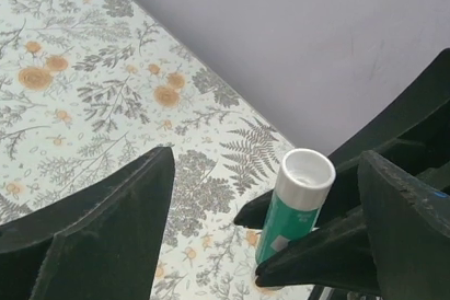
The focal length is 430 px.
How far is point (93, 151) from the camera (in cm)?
54.8
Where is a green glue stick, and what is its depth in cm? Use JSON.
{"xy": [307, 172], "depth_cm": 15.4}
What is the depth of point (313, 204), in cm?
15.3
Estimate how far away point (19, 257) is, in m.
0.059
